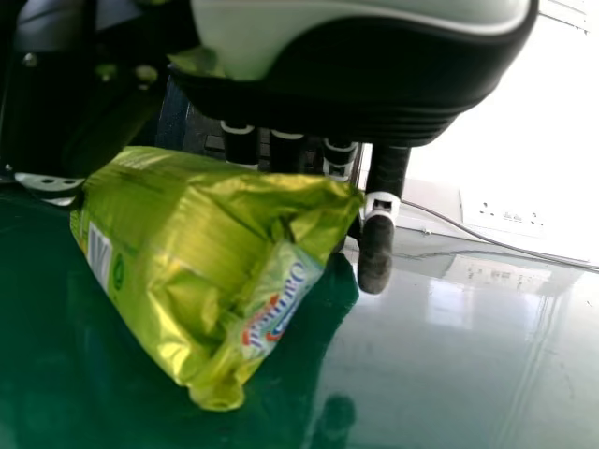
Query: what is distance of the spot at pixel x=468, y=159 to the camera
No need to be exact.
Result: 73cm
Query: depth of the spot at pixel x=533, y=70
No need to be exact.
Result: 68cm
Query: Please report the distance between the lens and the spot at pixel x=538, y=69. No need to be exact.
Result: 68cm
